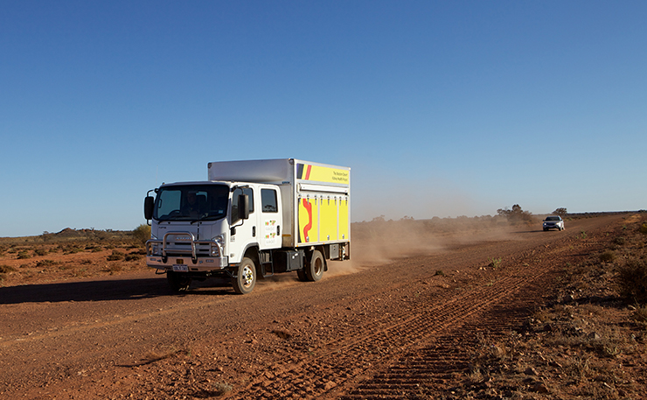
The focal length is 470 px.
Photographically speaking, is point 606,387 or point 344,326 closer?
point 606,387

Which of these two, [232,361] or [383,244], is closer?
[232,361]

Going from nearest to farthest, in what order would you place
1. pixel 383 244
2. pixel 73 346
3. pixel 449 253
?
pixel 73 346 < pixel 449 253 < pixel 383 244

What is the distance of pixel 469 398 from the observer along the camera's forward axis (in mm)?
4934

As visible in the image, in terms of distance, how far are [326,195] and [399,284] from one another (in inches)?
158

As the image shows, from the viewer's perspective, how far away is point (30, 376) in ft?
20.0

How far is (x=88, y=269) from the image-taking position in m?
22.5

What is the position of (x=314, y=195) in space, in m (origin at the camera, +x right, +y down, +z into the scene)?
(-0.31, -0.15, 15.80)

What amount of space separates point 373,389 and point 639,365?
11.2 ft

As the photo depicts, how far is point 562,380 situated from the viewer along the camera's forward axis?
5352 mm

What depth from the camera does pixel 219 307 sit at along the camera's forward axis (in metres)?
11.1

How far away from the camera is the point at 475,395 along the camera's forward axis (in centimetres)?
508

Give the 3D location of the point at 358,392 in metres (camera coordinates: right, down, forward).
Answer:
(0.40, 2.24, 5.47)

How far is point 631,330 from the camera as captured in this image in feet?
25.8

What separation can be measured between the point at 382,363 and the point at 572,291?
816cm

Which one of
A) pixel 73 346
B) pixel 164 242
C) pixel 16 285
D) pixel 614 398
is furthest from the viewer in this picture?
pixel 16 285

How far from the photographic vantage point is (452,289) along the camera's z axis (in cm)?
1388

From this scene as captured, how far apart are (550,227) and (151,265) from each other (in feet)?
169

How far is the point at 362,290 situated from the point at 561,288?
5.64 meters

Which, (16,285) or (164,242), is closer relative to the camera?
(164,242)

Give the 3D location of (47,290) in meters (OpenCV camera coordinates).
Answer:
(-8.69, 2.84, 14.80)

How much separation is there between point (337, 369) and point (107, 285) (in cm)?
1195

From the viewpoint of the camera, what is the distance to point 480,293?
12914 mm
